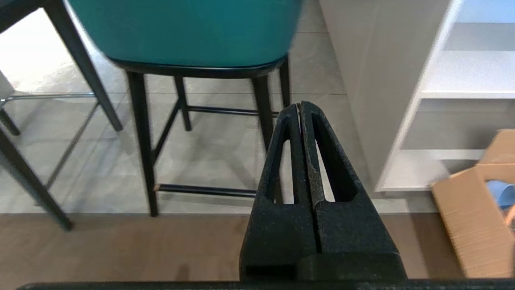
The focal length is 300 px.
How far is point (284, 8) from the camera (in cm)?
48.3
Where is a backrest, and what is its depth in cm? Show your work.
Position in the image: (173, 8)
Endpoints: (74, 9), (299, 9)
Apparent span = 299 − 74 = 225 px
True span ≈ 36.1 cm
Depth = focal length × true span ÷ apparent span = 300 × 36.1 ÷ 225 = 48.1 cm
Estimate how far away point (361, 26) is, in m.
1.023
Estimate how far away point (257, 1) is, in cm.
44.1
